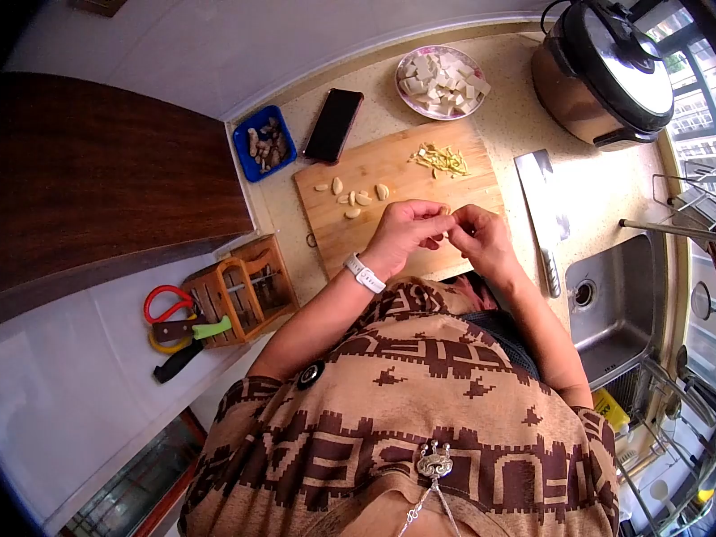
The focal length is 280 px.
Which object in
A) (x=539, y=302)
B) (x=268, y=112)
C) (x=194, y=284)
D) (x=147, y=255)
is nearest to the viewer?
(x=539, y=302)

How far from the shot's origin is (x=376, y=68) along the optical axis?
0.482m

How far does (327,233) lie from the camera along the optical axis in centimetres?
55.2

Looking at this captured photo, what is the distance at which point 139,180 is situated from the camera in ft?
0.959

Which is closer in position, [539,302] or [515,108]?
[539,302]

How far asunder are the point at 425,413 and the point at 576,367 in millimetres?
256

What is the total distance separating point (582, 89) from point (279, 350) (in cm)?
67.0

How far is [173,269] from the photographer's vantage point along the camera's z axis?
473 millimetres

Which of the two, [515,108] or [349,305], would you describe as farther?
[515,108]

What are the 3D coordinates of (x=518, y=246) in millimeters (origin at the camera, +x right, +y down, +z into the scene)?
(328, -46, 496)

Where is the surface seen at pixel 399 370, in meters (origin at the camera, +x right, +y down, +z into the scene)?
(0.036, 0.090, 0.228)

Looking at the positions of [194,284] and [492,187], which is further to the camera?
[492,187]

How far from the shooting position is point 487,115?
0.454 m

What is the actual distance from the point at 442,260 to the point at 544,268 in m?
0.224

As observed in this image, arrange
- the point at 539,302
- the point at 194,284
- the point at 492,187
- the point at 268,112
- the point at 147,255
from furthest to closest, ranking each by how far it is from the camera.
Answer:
1. the point at 268,112
2. the point at 492,187
3. the point at 194,284
4. the point at 147,255
5. the point at 539,302

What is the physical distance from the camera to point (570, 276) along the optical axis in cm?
71.4

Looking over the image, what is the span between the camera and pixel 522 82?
417 mm

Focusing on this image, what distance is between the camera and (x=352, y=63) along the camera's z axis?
0.454 metres

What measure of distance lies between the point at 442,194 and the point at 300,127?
0.334 m

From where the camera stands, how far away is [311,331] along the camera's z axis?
0.343 m

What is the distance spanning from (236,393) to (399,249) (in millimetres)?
262

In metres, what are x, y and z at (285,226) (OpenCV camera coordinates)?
(-0.160, -0.092, 0.587)

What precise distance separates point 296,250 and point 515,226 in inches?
18.41
